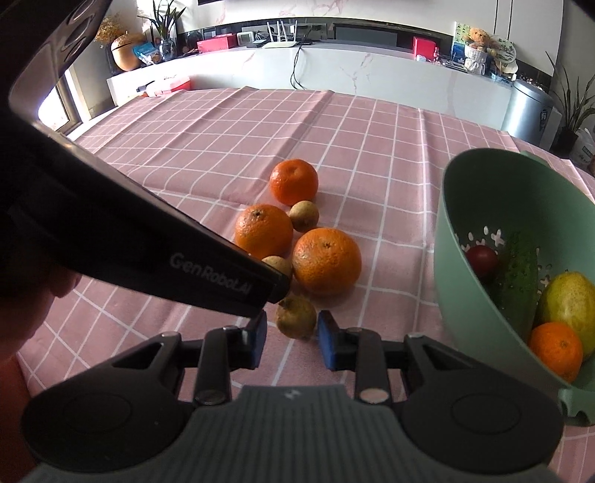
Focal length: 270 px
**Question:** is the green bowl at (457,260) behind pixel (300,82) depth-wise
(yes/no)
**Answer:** No

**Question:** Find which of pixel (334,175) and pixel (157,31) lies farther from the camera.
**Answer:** I'd go with pixel (157,31).

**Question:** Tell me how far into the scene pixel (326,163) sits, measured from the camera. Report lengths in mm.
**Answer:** 294 mm or so.

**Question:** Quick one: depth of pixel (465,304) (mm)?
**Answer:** About 110 mm.

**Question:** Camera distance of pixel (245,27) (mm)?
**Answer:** The depth is 1432 mm.

